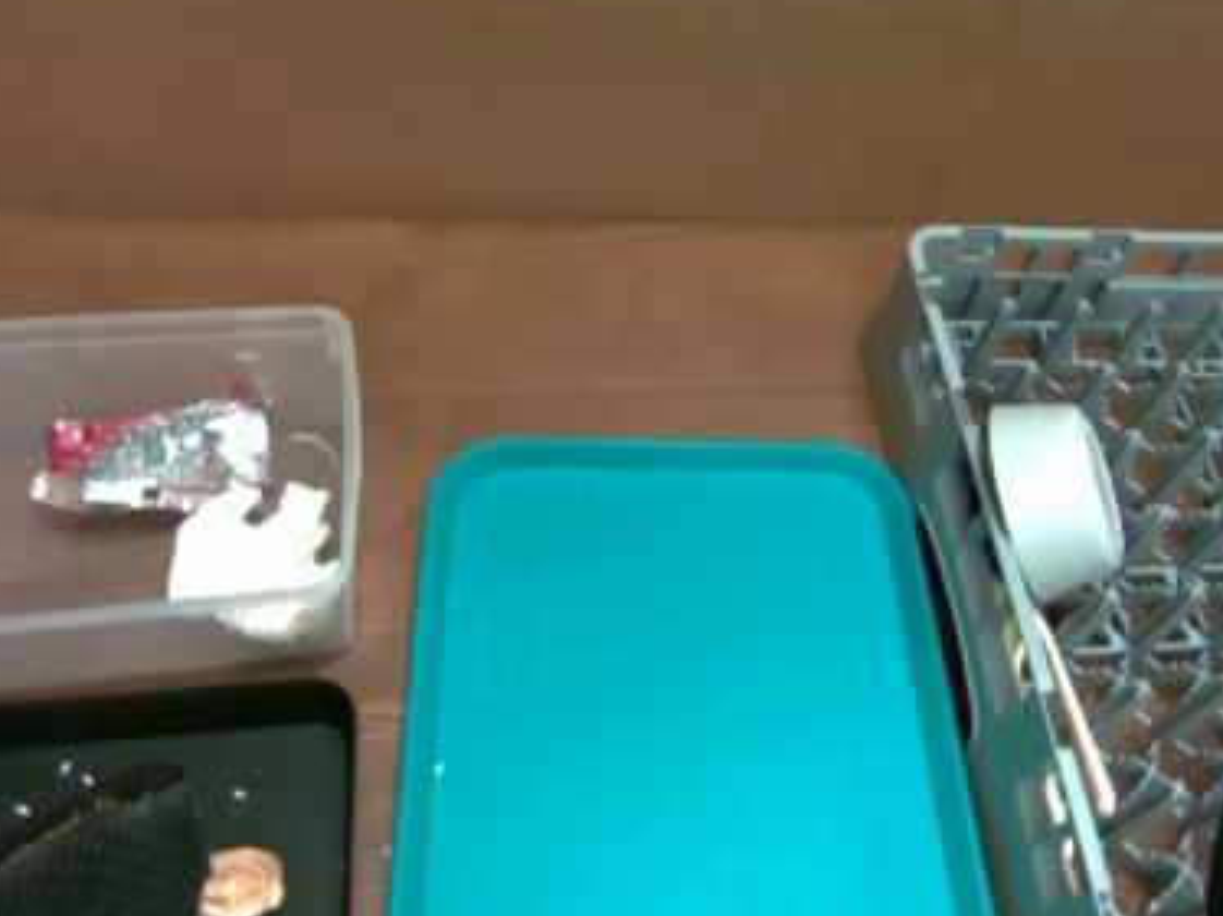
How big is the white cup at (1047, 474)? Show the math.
Physical span ≈ 10.4 cm
Edges: (1022, 407), (1088, 585)
Span in pixels = √((1088 - 1022)² + (585 - 407)²) = 190 px
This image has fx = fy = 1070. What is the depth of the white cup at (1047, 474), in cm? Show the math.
Depth = focal length × physical span / span in pixels = 1070 × 10.4 / 190 = 58.6 cm
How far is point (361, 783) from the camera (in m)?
0.553
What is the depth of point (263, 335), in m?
0.600
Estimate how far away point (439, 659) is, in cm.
59.5
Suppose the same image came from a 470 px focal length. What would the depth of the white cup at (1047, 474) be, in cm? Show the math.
Depth = focal length × physical span / span in pixels = 470 × 10.4 / 190 = 25.7 cm
